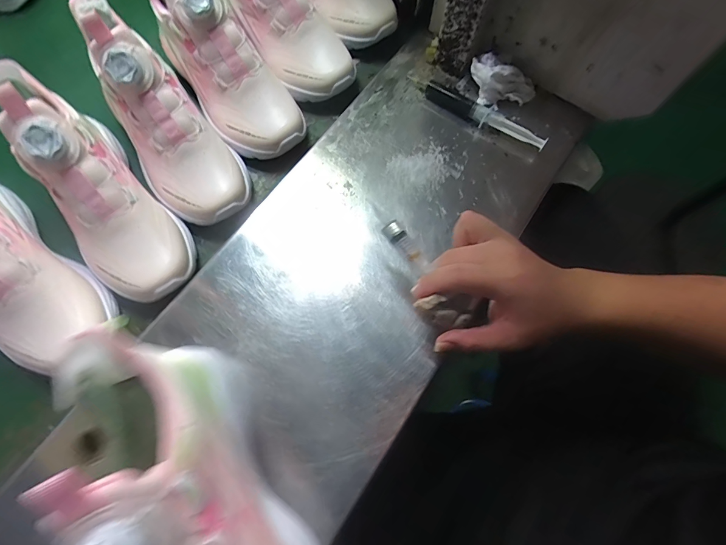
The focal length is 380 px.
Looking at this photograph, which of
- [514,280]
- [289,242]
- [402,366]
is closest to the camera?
[514,280]

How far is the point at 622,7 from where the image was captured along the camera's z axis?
30.7cm

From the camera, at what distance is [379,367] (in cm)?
33.4

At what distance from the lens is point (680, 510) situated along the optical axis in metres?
0.26

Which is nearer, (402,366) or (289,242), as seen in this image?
(402,366)

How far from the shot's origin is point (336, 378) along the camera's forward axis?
0.33 metres

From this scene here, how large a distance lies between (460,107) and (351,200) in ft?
0.54

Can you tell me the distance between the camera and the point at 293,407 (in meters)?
0.32

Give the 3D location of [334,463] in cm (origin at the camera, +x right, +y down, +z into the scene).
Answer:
(-2.3, 15.7, 30.9)

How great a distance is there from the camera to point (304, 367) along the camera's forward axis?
1.093ft

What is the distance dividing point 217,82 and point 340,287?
0.834 ft

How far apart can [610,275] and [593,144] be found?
617 millimetres

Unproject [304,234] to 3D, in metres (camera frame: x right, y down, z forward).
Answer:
(-0.059, -0.038, 0.379)

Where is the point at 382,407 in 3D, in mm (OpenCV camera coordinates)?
(16, 116, 323)

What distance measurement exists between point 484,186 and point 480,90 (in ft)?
0.36

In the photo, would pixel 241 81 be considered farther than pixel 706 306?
Yes

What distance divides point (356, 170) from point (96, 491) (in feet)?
1.08

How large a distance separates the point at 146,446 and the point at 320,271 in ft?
0.67

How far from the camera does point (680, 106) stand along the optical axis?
0.70 meters

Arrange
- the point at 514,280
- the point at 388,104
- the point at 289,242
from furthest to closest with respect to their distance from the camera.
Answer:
the point at 388,104
the point at 289,242
the point at 514,280

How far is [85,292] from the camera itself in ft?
1.16

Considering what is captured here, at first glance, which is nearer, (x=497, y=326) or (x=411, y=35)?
(x=497, y=326)

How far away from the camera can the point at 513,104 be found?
42.1cm
